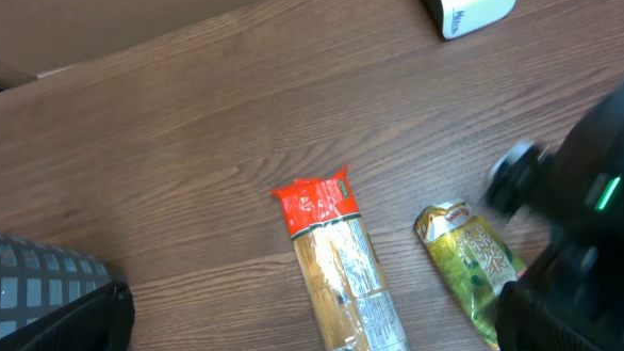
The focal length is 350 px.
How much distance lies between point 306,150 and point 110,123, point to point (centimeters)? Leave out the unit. 31.9
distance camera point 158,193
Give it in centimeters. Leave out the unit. 47.1
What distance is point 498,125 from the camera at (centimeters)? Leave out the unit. 39.7
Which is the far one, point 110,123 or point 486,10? point 110,123
